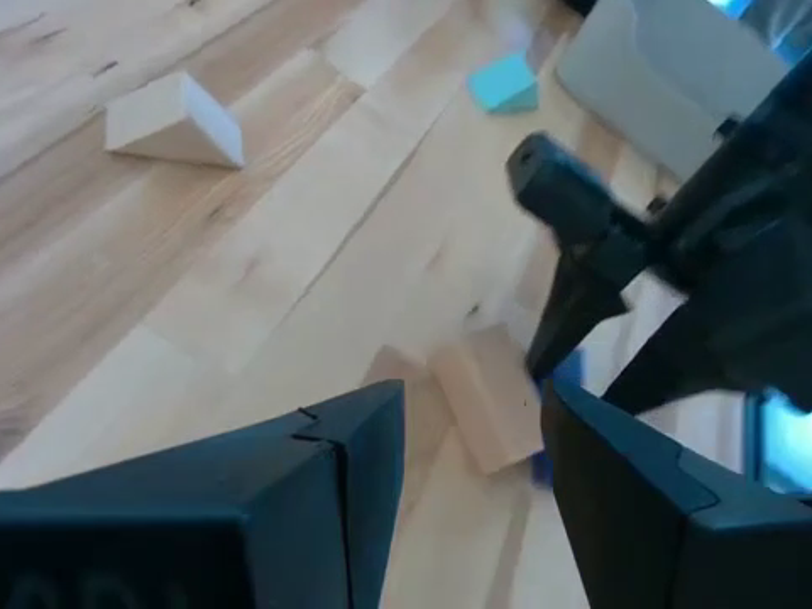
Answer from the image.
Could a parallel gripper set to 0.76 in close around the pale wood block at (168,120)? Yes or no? No.
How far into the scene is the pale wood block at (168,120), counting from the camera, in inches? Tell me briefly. About 9 in.
